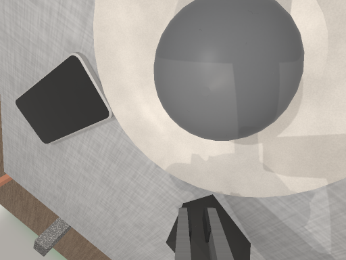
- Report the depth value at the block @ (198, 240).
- The distance from the camera to the block @ (198, 240) is 161mm.
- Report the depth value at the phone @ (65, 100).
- The distance from the camera to the phone @ (65, 100) is 209mm.
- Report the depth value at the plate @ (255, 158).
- The distance from the camera to the plate @ (255, 158) is 150mm.
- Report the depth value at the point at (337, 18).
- The distance from the camera to the point at (337, 18) is 102mm.
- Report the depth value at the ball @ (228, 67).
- The distance from the camera to the ball @ (228, 67) is 68mm.
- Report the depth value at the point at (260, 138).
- The distance from the camera to the point at (260, 138) is 148mm.
